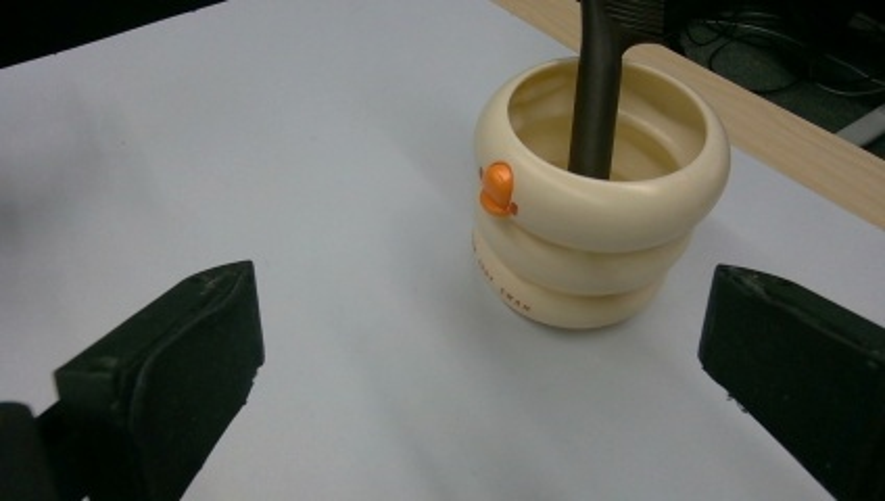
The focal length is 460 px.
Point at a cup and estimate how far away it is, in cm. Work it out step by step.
Position in the image: (600, 209)
Endpoints: (478, 189), (716, 198)
Size in the image = sqrt((716 - 478)^2 + (198 - 189)^2) = 238 px
Real size ≈ 8.8 cm
Depth = focal length * real size / size in the image = 460 * 8.8 / 238 = 17.0 cm
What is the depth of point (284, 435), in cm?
20.9
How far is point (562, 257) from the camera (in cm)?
18.3
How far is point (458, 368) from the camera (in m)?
0.224
